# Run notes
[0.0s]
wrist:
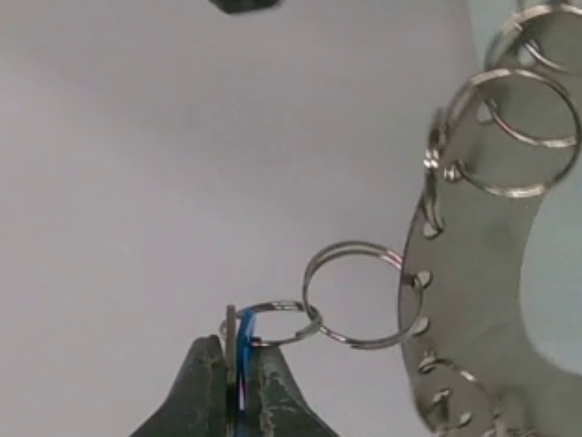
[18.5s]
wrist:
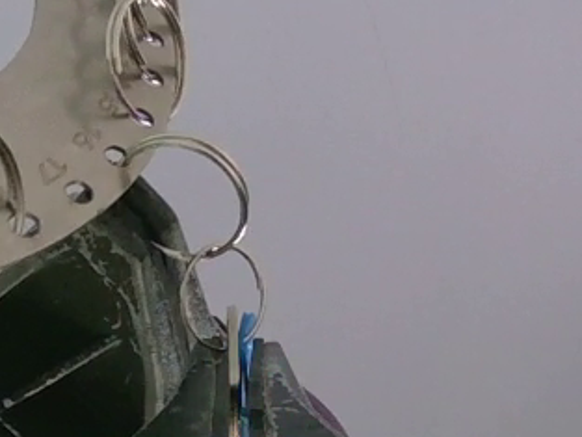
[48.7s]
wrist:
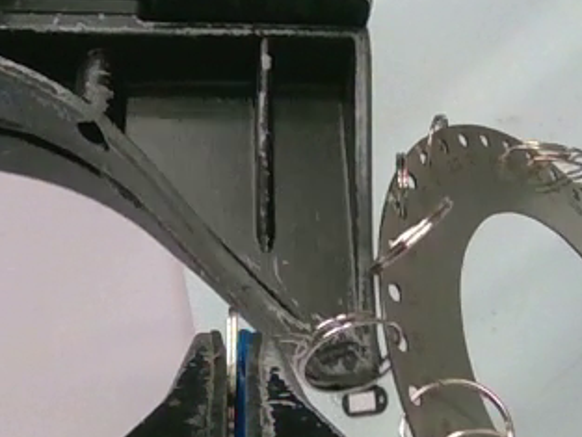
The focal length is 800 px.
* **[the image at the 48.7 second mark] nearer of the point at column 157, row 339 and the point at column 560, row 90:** The point at column 560, row 90
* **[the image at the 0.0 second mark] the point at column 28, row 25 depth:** 512mm
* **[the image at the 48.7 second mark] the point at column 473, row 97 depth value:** 627mm
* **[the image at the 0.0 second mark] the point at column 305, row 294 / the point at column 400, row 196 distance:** 104mm
